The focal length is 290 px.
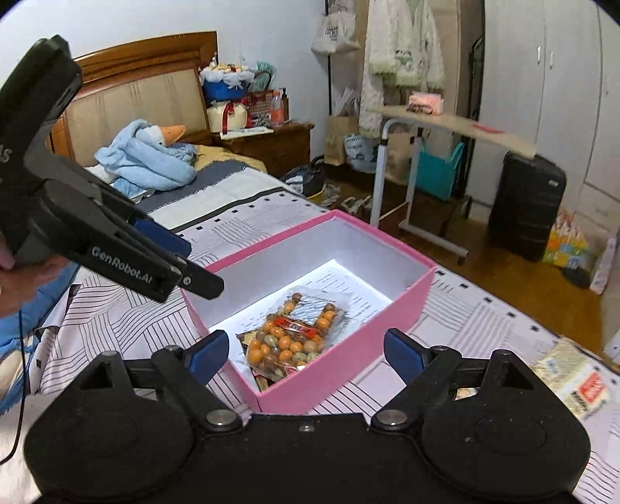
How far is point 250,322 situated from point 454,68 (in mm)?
1755

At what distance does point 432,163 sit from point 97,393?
1.520m

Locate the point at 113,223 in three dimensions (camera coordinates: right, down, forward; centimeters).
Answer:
(-9.2, -2.2, 11.4)

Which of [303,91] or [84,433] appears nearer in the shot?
[84,433]

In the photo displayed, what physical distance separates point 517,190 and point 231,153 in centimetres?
137.3

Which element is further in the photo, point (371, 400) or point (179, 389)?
point (371, 400)

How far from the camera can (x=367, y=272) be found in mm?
489

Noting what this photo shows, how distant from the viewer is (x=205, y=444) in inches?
1.87

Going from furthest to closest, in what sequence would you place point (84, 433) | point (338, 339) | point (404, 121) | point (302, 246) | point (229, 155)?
point (229, 155), point (404, 121), point (302, 246), point (338, 339), point (84, 433)

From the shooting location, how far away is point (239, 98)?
1183 millimetres

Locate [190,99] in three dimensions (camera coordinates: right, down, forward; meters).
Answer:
(-0.525, -0.769, 1.070)

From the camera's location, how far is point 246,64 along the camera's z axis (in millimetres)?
1193

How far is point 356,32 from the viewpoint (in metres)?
1.274

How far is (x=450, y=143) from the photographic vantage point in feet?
4.945

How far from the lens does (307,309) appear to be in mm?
403

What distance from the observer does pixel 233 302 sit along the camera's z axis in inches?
17.11

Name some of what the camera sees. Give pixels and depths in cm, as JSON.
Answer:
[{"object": "blue plush blanket", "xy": [147, 154], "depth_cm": 78.5}, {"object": "nut bag", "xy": [291, 341], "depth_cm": 35.3}, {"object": "box", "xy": [348, 356], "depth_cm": 29.7}]

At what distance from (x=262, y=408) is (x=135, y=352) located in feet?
0.897
